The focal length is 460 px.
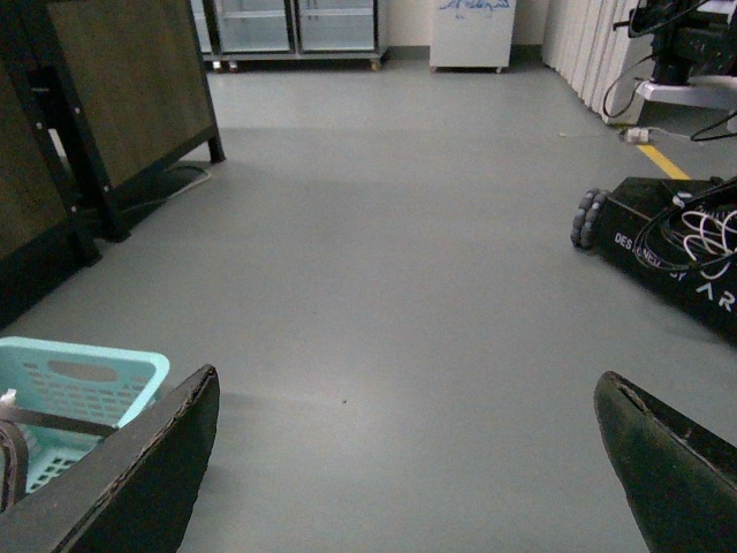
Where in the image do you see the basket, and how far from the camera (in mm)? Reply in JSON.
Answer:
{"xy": [69, 398], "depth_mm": 659}

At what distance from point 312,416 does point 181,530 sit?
695 millimetres

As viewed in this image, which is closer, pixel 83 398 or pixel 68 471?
pixel 68 471

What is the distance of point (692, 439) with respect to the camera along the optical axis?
75 mm

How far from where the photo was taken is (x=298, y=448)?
2.313 ft

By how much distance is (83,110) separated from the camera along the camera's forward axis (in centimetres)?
108.2

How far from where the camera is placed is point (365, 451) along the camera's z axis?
2.289 feet

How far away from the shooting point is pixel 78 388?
0.651m

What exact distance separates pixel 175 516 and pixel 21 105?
116.8cm

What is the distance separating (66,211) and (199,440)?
1198mm

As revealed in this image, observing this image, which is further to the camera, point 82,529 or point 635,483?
point 635,483

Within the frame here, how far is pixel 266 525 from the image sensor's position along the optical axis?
1.993 ft

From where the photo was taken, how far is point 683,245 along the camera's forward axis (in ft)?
2.773

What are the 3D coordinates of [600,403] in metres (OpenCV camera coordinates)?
(0.050, 0.026, 0.098)

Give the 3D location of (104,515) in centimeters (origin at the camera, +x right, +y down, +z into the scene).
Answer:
(-3.7, 3.2, 6.3)

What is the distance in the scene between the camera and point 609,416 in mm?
94

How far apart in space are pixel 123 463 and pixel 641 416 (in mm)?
88
